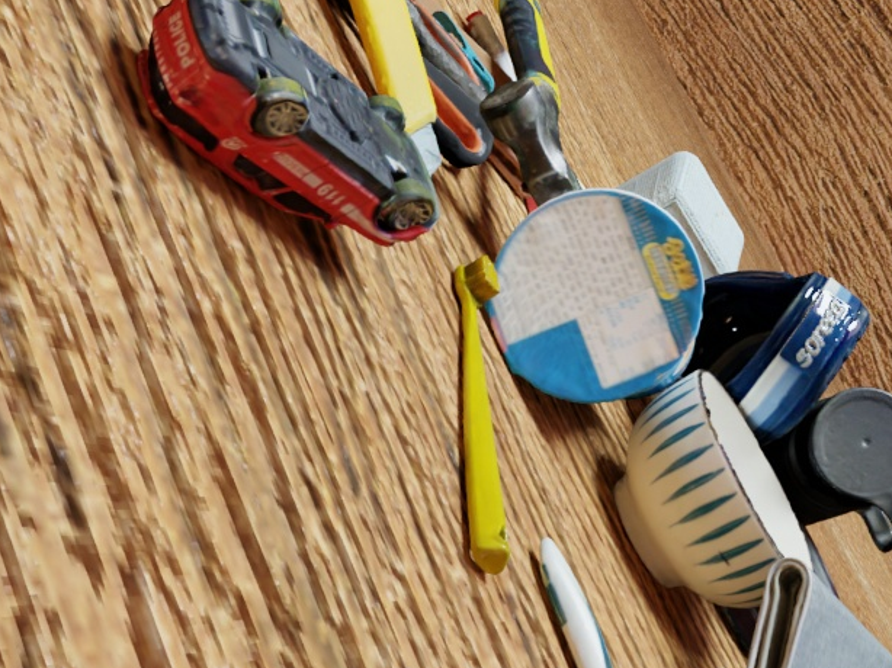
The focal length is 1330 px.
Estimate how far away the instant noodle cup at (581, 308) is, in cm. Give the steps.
Edge pixels: (486, 304), (702, 304)
Actual span across the line of sight ≈ 10.5 cm
Apparent span = 702 - 486 = 216 px
Distance = focal length × actual span / apparent span = 1330 × 10.5 / 216 = 64.7 cm
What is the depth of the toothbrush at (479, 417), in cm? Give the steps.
Edge pixels: (477, 257), (490, 574)
Actual span across the line of sight ≈ 12.3 cm
Apparent span = √((490 - 477)² + (574 - 257)²) = 317 px
Distance = focal length × actual span / apparent span = 1330 × 12.3 / 317 = 51.6 cm
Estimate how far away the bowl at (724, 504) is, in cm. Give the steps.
Edge pixels: (644, 409), (756, 606)
Actual span across the line of sight ≈ 11.1 cm
Apparent span = √((756 - 644)² + (606 - 409)²) = 227 px
Distance = focal length × actual span / apparent span = 1330 × 11.1 / 227 = 65.0 cm
